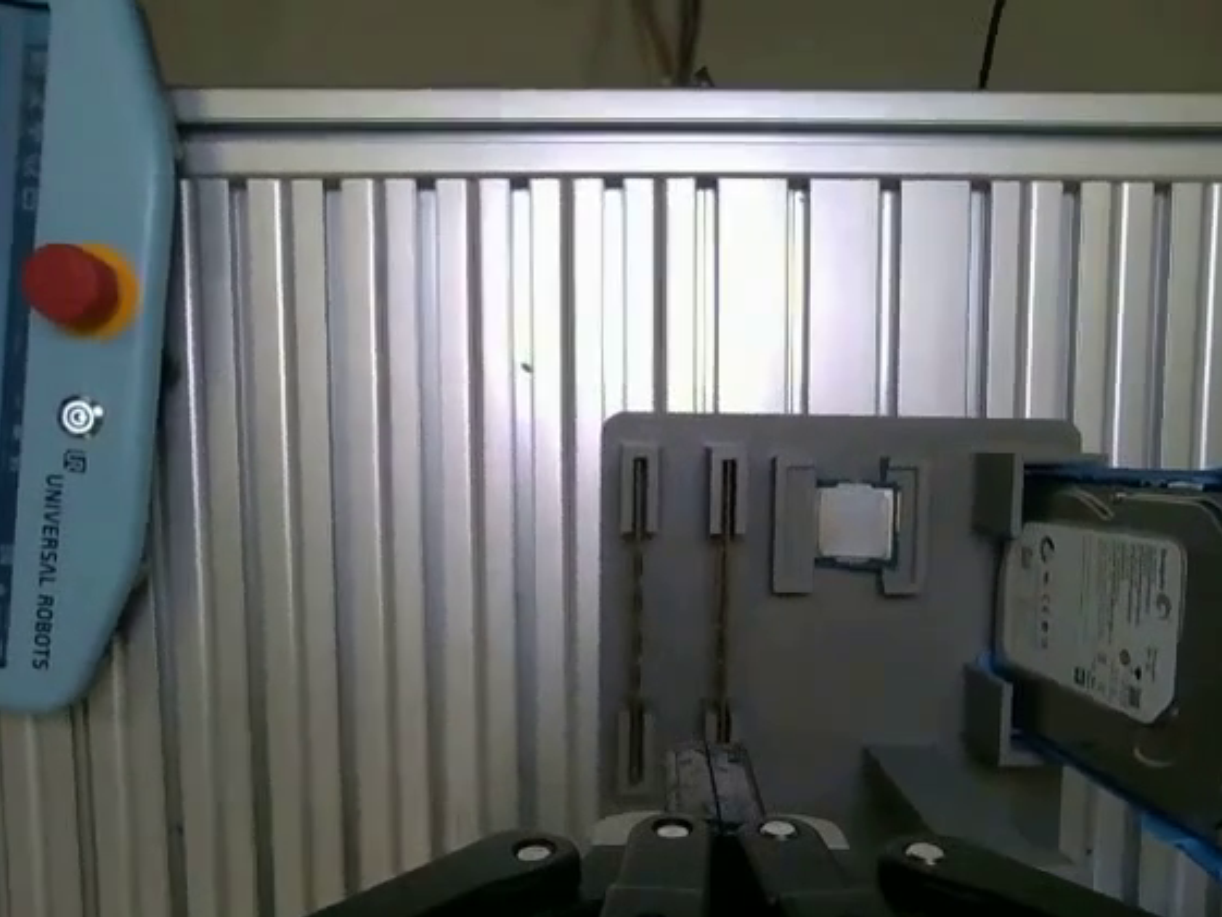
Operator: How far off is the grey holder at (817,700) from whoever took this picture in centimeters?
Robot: The grey holder at (817,700) has a depth from the camera of 37.5 cm.
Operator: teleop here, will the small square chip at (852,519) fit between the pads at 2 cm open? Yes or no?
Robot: No
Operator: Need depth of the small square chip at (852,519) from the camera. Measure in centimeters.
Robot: Seen from the camera, the small square chip at (852,519) lies at a depth of 36.1 cm.
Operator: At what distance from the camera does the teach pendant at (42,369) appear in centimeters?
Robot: The distance between the camera and the teach pendant at (42,369) comes out to 33.4 cm.
